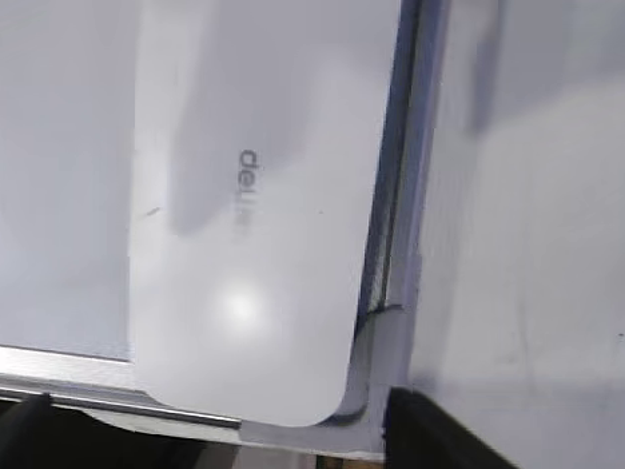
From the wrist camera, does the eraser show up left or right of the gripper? Right.
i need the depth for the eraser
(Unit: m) Approx. 0.165 m.
